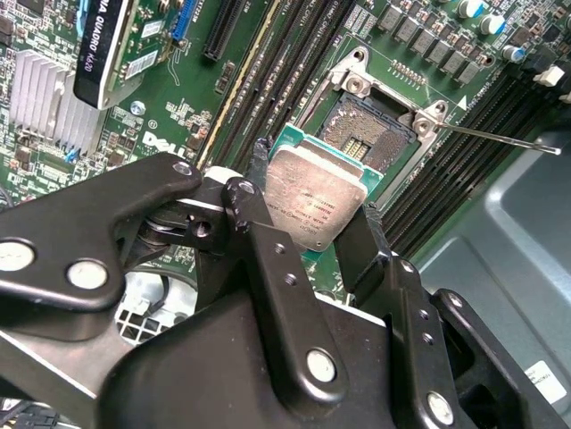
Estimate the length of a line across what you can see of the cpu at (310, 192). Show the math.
True size ≈ 4.1 cm
Endpoints: (267, 167), (352, 216)
Size in pixels = √((352 − 267)² + (216 − 167)²) = 98 px
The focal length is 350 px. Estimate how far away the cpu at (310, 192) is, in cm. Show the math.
Distance from the camera = focal length × true size ÷ size in pixels = 350 × 4.1 ÷ 98 = 14.6 cm
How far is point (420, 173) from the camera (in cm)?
21.9
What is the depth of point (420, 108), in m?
0.198
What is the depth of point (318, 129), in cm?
20.3
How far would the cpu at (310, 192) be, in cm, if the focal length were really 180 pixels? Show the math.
Distance from the camera = focal length × true size ÷ size in pixels = 180 × 4.1 ÷ 98 = 7.5 cm
